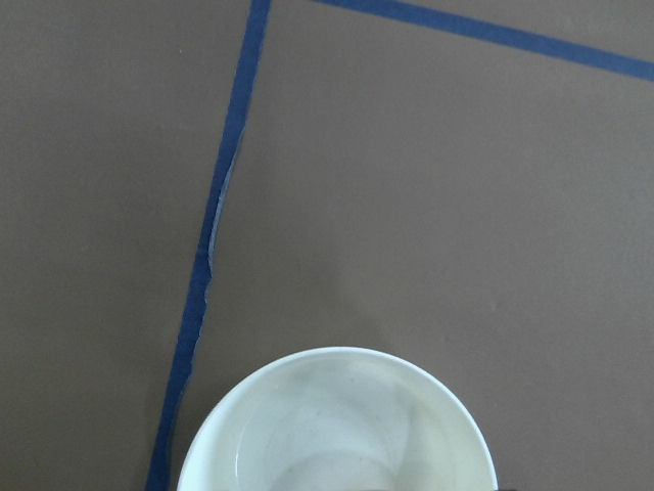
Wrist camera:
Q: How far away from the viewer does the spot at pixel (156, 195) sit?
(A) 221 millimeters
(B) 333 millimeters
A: (A)
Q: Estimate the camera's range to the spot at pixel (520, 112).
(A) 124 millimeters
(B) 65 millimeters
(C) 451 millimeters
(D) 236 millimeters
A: (D)
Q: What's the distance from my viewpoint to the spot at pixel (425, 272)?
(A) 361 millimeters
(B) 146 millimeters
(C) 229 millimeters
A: (C)
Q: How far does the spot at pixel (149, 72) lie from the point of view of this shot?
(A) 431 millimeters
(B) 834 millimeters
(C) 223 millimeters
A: (C)
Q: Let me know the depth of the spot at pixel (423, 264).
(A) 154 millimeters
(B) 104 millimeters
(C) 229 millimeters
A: (C)
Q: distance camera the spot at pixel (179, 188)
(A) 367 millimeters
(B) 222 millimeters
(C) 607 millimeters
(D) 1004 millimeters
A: (B)
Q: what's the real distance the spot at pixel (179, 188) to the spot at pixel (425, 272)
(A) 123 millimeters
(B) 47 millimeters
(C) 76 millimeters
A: (A)
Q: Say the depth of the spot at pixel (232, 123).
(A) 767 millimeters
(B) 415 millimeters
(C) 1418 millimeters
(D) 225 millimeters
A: (D)
